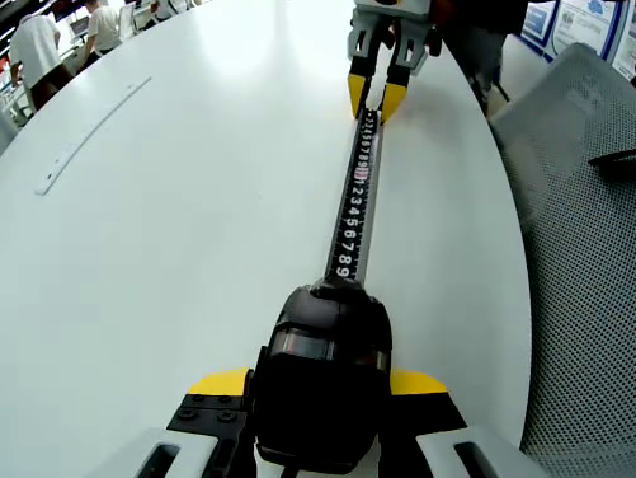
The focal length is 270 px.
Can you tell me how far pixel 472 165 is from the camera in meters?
0.23

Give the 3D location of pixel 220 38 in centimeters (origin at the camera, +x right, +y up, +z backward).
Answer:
(-22.8, 45.1, -45.5)

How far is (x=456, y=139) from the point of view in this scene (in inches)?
10.04

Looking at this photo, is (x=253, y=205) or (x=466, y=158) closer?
(x=253, y=205)

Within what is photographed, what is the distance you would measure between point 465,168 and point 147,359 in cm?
31.8

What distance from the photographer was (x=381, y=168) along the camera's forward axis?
0.749 feet

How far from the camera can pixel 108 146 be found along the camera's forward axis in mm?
267

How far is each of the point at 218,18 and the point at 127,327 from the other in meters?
0.91

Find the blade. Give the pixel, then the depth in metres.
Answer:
(358, 197), 0.209 metres

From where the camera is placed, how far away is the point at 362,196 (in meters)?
0.21

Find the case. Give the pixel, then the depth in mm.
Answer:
(324, 371), 70 mm

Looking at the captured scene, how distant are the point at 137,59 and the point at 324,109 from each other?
0.62m

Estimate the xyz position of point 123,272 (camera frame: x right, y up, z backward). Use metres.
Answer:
(-0.161, -0.028, -0.179)

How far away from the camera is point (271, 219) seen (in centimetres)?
20.2

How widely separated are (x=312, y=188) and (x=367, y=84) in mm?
144

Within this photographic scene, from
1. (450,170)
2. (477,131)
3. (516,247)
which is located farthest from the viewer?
(477,131)

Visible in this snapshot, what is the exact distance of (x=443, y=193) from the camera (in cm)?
21.5

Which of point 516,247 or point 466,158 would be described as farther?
point 466,158

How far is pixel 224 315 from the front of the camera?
165mm
